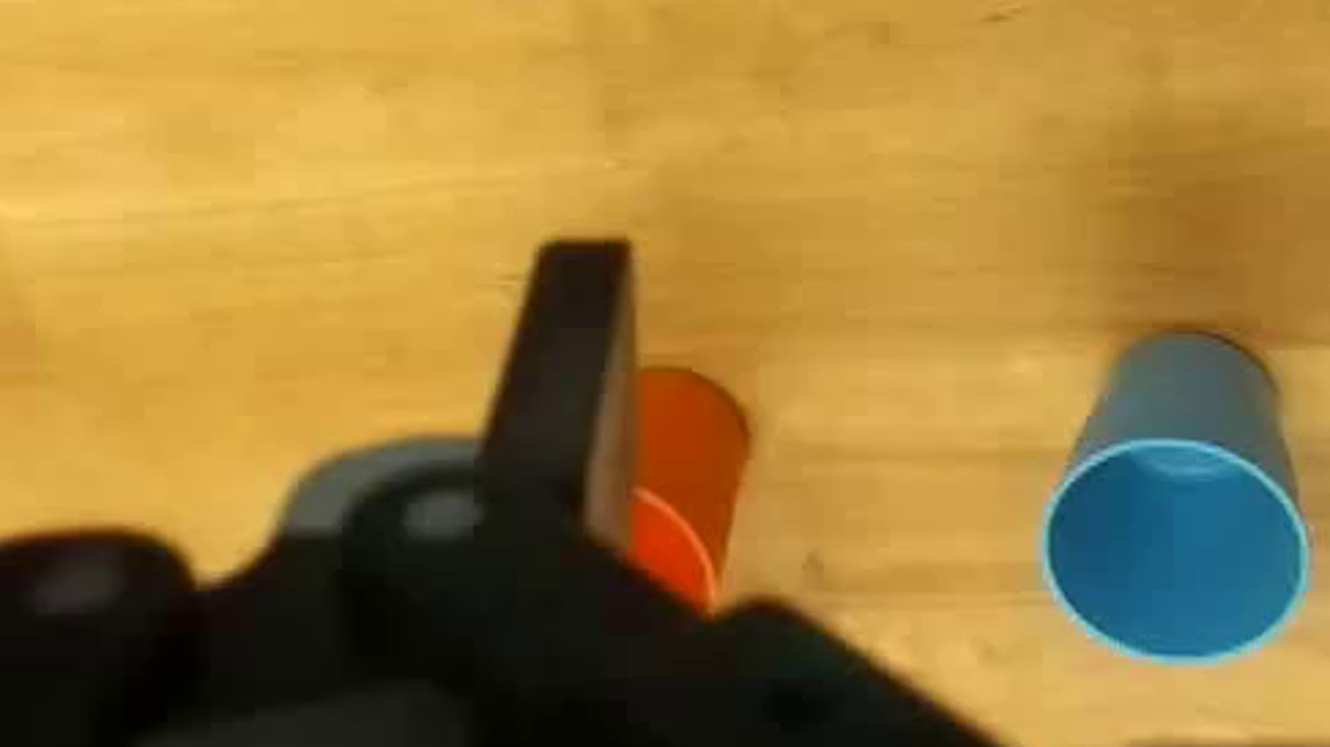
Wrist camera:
The distance between the lens and the orange cup at <682, 411> is 663 millimeters.
The blue cup at <1169, 515> has a width of 73 millimeters.
In the real scene, the orange cup at <682, 411> and the blue cup at <1169, 515> are separated by 161 millimeters, point to point.
